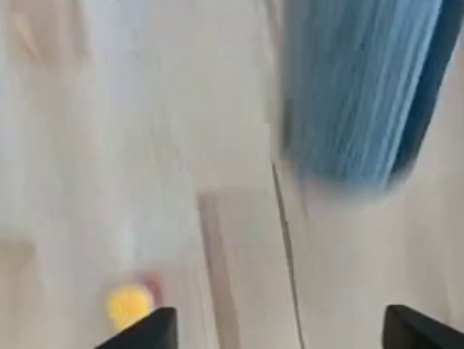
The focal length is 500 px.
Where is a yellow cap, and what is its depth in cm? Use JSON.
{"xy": [131, 299], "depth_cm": 20.3}
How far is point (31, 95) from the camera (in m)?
0.262
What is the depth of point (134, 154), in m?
0.266
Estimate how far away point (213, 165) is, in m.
0.269
